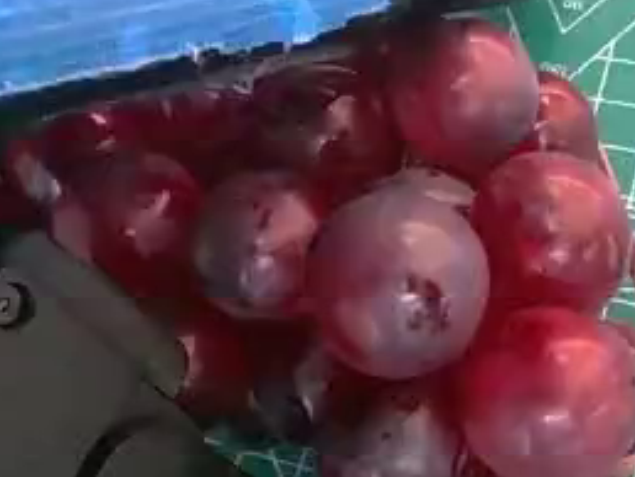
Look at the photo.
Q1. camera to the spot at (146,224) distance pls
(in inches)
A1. 4.3 in

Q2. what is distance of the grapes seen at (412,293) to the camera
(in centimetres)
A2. 9.2 cm

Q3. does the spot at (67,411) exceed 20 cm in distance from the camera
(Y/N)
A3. N

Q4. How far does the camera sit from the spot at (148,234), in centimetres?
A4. 10.8 cm

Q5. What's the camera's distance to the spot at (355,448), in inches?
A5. 3.9 in

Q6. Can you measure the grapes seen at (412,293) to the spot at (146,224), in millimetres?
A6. 33 mm

